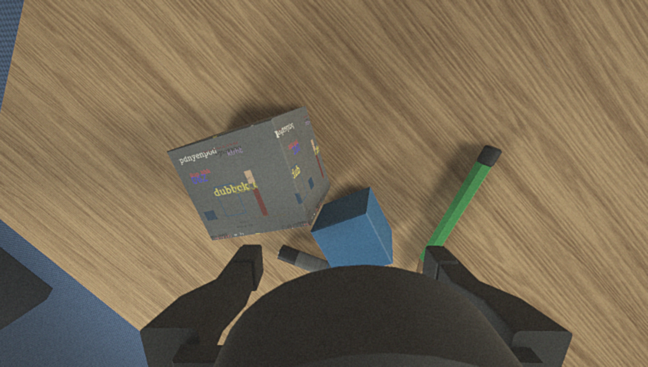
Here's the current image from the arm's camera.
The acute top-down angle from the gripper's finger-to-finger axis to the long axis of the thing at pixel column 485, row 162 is 74 deg.
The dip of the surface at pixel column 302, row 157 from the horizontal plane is 90 deg.
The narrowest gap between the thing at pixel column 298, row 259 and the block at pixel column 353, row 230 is 0.022 meters.
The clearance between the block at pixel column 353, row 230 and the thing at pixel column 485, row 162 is 0.028 meters.
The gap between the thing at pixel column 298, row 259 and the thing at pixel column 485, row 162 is 0.070 meters.
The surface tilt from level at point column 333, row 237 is 0 deg.
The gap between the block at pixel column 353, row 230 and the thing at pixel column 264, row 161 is 0.012 meters.
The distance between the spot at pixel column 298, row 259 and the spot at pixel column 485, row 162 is 0.163 meters.
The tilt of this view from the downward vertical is 26 deg.
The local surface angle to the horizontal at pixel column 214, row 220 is 0 deg.
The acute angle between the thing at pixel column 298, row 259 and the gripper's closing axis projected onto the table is 16 deg.
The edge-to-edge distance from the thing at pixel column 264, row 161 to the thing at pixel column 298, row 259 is 0.045 meters.
